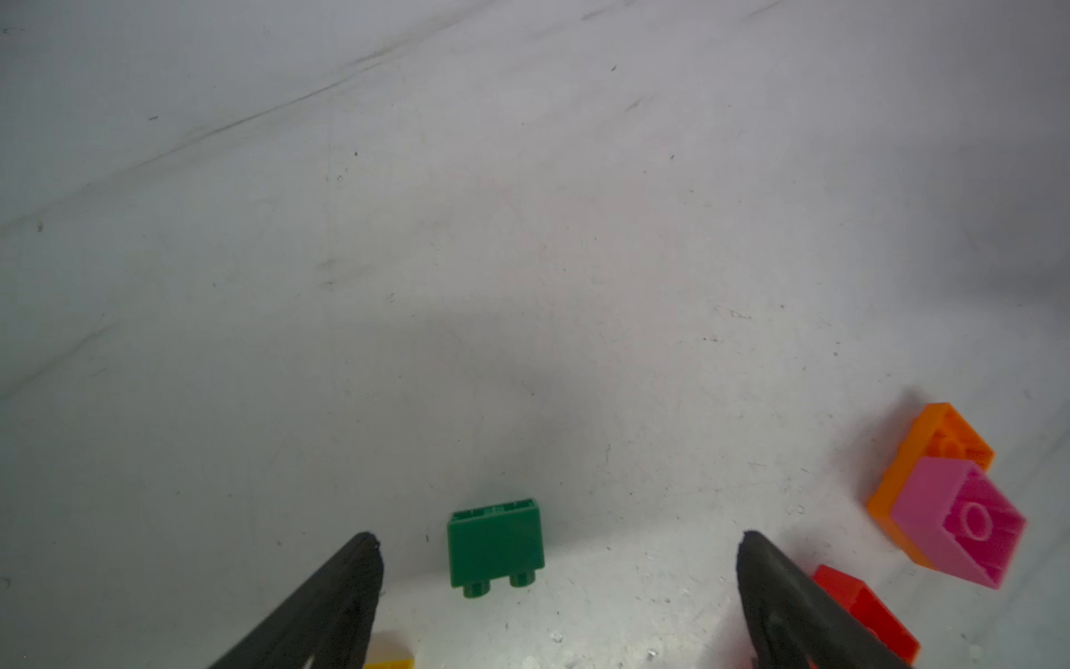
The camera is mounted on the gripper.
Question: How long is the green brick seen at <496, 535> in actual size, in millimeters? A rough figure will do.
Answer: 31 mm

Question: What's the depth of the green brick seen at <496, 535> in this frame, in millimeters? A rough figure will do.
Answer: 127 mm

